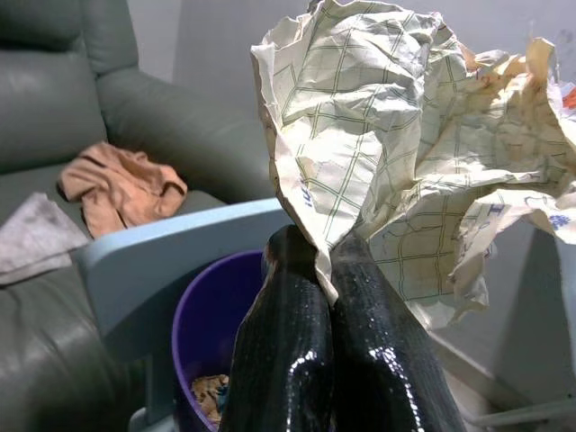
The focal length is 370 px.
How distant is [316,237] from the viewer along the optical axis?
0.245 ft

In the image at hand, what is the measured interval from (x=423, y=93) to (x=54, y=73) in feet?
3.137

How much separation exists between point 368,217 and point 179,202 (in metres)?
0.720

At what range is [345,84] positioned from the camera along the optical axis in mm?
117

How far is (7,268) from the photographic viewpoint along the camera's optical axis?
0.547 m

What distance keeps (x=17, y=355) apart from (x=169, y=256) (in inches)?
9.39

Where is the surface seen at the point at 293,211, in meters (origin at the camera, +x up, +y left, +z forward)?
(0.001, 0.000, 0.079)

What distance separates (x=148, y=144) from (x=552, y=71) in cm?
87.2

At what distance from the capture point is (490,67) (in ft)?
0.441

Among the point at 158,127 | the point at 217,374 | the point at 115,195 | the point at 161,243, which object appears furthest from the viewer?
the point at 158,127

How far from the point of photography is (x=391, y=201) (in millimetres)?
121

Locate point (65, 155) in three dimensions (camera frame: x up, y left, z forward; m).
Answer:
(0.146, 0.527, 0.835)

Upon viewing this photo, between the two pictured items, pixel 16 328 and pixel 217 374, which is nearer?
pixel 16 328

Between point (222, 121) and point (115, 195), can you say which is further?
point (222, 121)

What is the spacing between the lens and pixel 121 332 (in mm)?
427

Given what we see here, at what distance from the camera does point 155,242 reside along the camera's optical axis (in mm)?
389

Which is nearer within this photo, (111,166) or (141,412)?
(141,412)

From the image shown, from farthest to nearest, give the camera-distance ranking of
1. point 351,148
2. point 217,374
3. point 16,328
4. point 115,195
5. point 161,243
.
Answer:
point 115,195, point 217,374, point 16,328, point 161,243, point 351,148

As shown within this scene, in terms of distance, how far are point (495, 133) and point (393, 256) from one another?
2.40 inches

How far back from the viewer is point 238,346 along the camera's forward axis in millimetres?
62

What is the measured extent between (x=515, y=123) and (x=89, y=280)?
0.379 m

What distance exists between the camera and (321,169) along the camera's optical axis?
0.323 ft

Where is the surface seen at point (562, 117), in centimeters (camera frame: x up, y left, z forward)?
(3.4, -9.2, 12.2)
